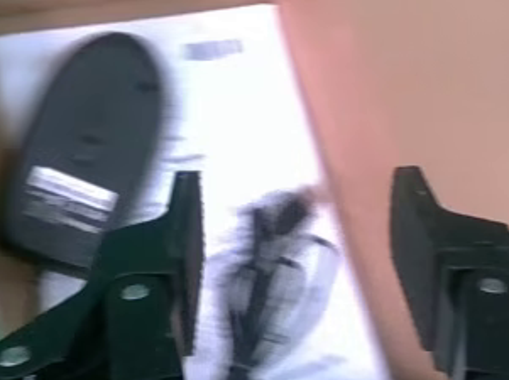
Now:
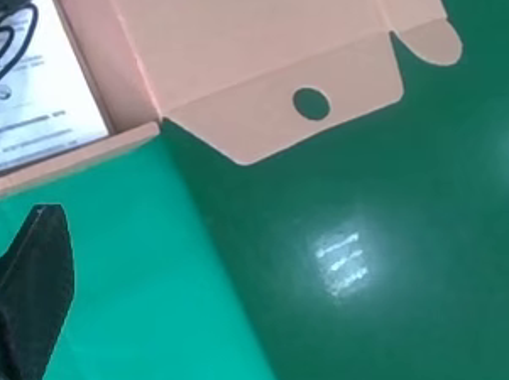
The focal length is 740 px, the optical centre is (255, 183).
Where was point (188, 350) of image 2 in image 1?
out of view
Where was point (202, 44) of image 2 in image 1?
out of view
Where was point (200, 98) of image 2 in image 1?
hidden
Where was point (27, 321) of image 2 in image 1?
on the gripper
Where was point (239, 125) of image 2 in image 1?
out of view
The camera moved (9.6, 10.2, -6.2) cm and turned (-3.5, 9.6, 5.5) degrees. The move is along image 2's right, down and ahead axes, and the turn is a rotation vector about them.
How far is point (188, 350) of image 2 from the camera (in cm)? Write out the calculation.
Same point in image 1: out of view, so can't triangulate
Depth by eye: about 43.1 cm
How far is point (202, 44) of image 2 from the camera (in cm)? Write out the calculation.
Same point in image 1: out of view, so can't triangulate
Depth by eye: about 42.6 cm
